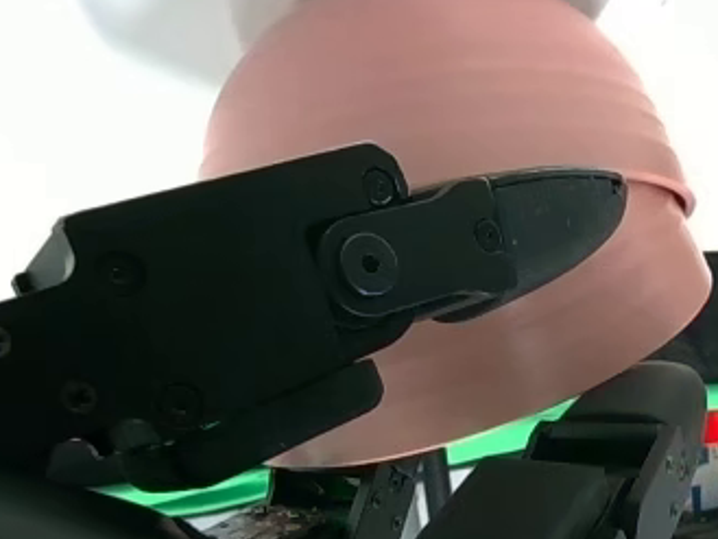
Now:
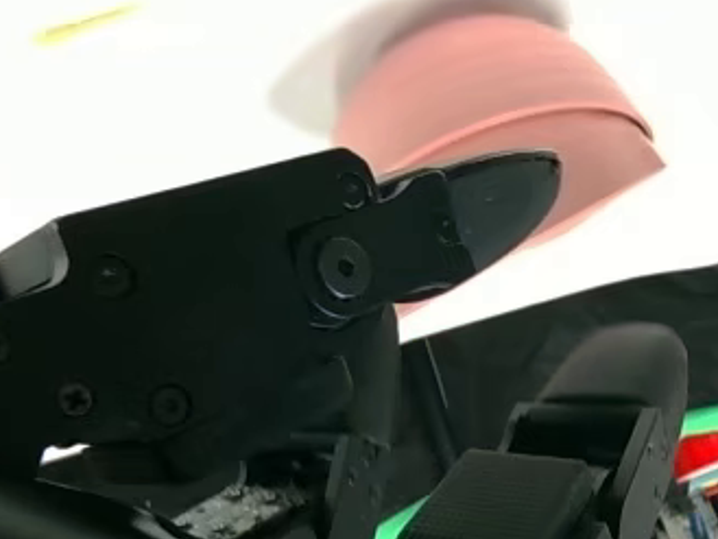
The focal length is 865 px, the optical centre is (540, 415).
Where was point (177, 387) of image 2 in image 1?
on the gripper
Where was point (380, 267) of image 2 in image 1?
on the gripper
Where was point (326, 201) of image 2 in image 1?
on the gripper
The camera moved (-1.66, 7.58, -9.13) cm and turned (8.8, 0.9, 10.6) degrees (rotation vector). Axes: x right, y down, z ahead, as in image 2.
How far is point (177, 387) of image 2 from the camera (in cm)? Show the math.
Same point in image 1: it moves with the camera, so can't triangulate
Depth by eye: about 8.1 cm
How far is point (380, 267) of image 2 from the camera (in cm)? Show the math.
Same point in image 1: it moves with the camera, so can't triangulate
Depth by eye: about 10.0 cm
